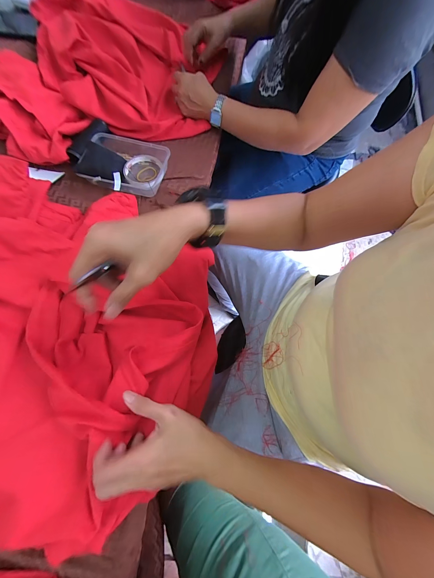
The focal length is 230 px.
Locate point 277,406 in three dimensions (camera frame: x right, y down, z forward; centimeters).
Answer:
(11.2, 21.8, 41.9)

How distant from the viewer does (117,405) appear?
0.969 ft

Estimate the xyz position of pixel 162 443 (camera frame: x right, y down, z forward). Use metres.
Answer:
(-0.062, 0.176, 0.257)

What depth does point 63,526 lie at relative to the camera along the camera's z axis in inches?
10.00

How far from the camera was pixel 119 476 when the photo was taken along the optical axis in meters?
0.245

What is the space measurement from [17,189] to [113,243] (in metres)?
0.309

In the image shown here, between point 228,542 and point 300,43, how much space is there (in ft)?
3.204

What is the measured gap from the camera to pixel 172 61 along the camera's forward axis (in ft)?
1.941

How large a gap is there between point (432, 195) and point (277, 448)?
17.63 inches

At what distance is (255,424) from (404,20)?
0.723 metres

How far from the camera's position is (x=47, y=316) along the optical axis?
326 millimetres

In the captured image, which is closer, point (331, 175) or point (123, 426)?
point (123, 426)

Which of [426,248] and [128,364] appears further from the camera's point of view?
[128,364]

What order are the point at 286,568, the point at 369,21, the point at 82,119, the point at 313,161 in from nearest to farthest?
the point at 369,21 → the point at 286,568 → the point at 82,119 → the point at 313,161

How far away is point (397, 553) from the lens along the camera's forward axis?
0.210 m

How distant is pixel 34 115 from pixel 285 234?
1.905 ft

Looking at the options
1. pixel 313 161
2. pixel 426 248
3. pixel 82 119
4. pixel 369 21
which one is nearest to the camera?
pixel 426 248

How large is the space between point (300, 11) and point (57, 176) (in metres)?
0.609

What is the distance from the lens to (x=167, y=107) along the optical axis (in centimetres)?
57.8

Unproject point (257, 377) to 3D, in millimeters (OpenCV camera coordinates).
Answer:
(83, 181, 464)

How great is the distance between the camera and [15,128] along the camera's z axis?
0.471 m

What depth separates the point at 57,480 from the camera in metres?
0.278

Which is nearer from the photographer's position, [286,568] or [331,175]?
[286,568]
